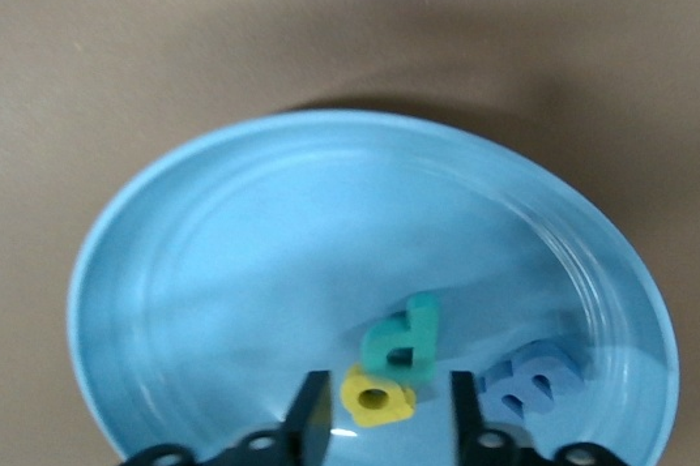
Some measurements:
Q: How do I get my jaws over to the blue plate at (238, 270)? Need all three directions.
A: left 2.0 inches / up 1.6 inches / forward 0.4 inches
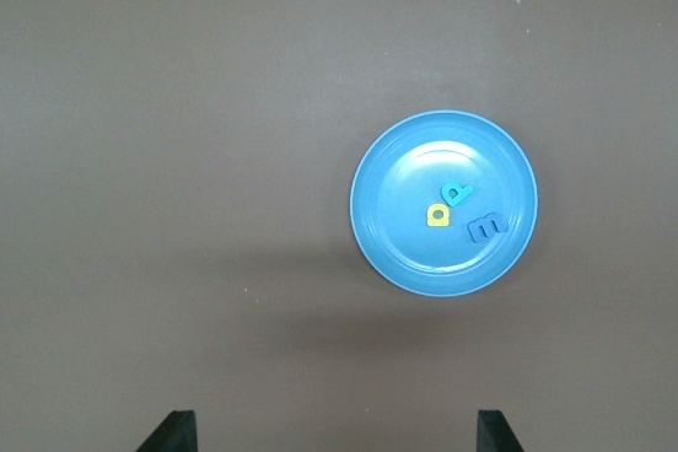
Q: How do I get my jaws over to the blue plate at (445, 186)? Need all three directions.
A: right 3.6 inches / up 3.6 inches / forward 14.1 inches
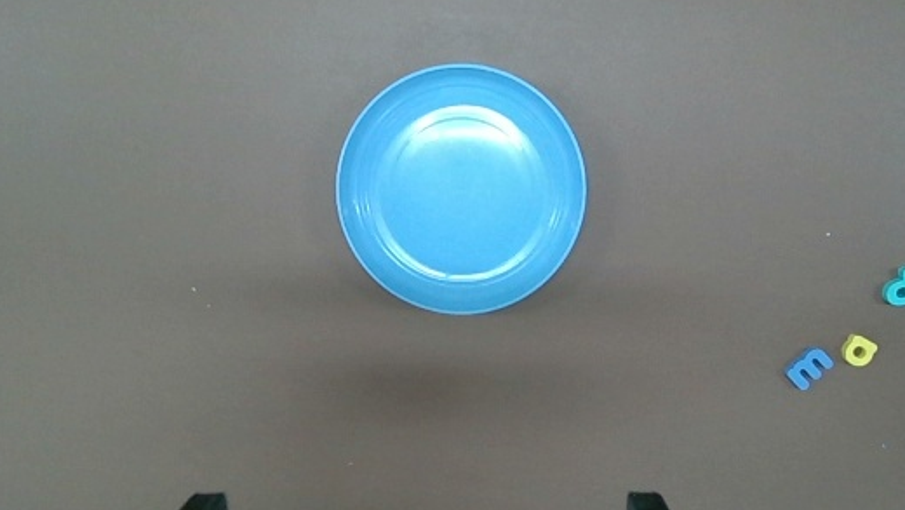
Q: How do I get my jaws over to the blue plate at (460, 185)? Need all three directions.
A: right 0.0 inches / up 3.3 inches / forward 15.5 inches
